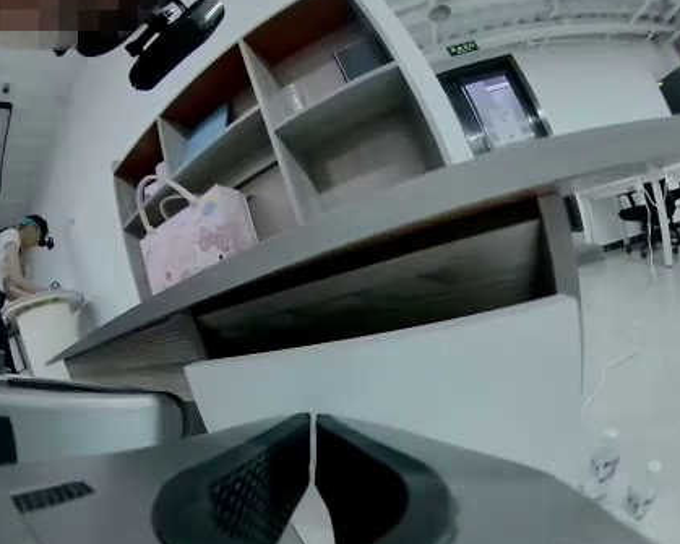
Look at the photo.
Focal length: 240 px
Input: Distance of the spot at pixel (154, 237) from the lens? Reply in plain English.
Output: From where the picture was taken, the spot at pixel (154, 237) is about 22.5 in away.
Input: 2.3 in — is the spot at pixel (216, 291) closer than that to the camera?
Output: no
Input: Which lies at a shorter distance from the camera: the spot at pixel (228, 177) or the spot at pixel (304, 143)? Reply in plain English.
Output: Of the spot at pixel (228, 177) and the spot at pixel (304, 143), the one in front from the camera's view is the spot at pixel (304, 143).
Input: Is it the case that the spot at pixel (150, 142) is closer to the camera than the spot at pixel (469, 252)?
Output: no
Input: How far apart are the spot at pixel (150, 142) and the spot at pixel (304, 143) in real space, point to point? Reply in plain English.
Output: distance from the spot at pixel (150, 142) to the spot at pixel (304, 143) is roughly 20.1 in
